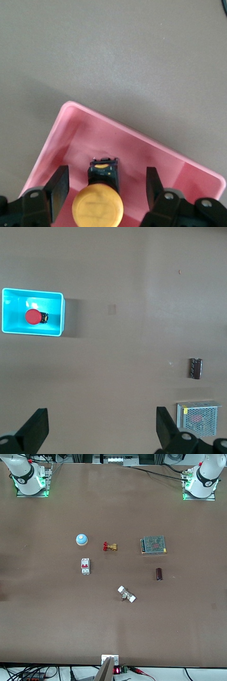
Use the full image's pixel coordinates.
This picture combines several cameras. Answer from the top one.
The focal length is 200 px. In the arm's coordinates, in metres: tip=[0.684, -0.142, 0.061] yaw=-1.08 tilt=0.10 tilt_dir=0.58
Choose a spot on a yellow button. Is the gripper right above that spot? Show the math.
Yellow button: pixel (97, 206)
Going straight down, the gripper lands at: (110, 166)
Gap right in the image ≈ -0.007 m
Gap up in the image ≈ -0.015 m
Image right, in the arm's axes = (cos(yaw), sin(yaw)) = (cos(-1.08), sin(-1.08)) = (0.471, -0.882)
Image up, in the arm's axes = (-sin(yaw), cos(yaw)) = (0.882, 0.471)
Move = gap right × image right + gap up × image up = -0.007 × (0.471, -0.882) + (-0.015) × (0.882, 0.471) = (-0.017, -0.001) m
Goal = tip + move = (0.684, -0.142) + (-0.017, -0.001) = (0.667, -0.143) m
Length of the move = √((-0.017)² + (-0.001)²) = 0.017 m
Lined up (within 0.02 m)? 0.017 < 0.02, so yes
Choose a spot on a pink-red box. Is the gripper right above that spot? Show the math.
Pink-red box: pixel (136, 135)
Going straight down, the gripper lands at: (110, 166)
Gap right in the image ≈ 0.025 m
Gap up in the image ≈ 0.031 m
Image right, in the arm's axes = (cos(yaw), sin(yaw)) = (cos(-1.08), sin(-1.08)) = (0.471, -0.882)
Image up, in the arm's axes = (-sin(yaw), cos(yaw)) = (0.882, 0.471)
Move = gap right × image right + gap up × image up = 0.025 × (0.471, -0.882) + 0.031 × (0.882, 0.471) = (0.039, -0.007) m
Goal = tip + move = (0.684, -0.142) + (0.039, -0.007) = (0.723, -0.149) m
Length of the move = √(0.039² + (-0.007)²) = 0.040 m
Lined up (within 0.02 m)? 0.040 ≥ 0.02, so no
